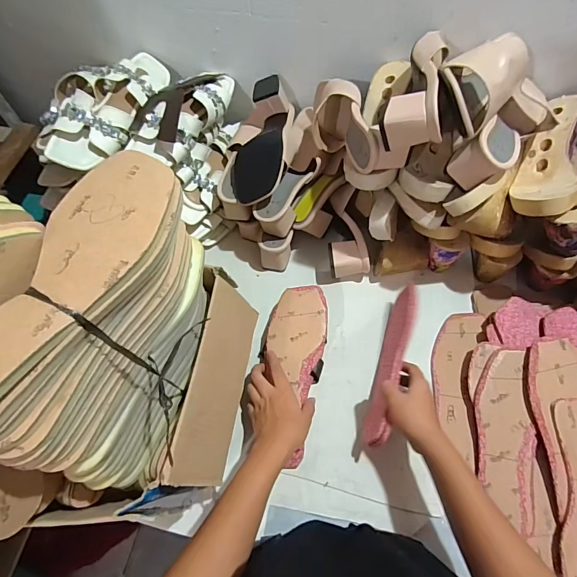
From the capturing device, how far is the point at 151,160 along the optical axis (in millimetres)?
304

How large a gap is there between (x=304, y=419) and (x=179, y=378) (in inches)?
6.82

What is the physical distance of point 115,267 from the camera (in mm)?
258

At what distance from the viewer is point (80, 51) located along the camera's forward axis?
685mm

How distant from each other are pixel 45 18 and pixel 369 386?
0.833m

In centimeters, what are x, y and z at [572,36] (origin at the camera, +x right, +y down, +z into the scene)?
(37.6, -33.3, 49.7)

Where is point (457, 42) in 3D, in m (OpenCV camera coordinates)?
(0.240, -0.350, 0.535)

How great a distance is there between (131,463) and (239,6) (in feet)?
2.128

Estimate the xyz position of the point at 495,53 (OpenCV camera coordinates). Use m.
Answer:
(0.231, -0.262, 0.420)

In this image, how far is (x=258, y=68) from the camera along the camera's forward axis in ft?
2.120

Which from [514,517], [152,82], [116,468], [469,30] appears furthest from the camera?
[152,82]

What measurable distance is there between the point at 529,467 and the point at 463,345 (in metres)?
0.177

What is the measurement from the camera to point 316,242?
69.2cm

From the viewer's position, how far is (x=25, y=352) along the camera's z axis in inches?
8.76

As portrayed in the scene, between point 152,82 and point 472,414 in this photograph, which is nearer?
point 472,414

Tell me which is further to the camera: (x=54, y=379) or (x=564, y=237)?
(x=564, y=237)

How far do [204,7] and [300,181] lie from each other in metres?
0.303

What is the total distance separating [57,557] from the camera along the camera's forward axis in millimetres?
1007

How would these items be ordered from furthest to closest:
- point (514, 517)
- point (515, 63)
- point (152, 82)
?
point (152, 82), point (514, 517), point (515, 63)

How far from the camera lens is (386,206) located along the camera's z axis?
54.3 centimetres

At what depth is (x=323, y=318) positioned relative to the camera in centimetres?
58.4

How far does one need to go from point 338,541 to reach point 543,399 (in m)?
0.353

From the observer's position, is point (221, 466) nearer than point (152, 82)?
Yes
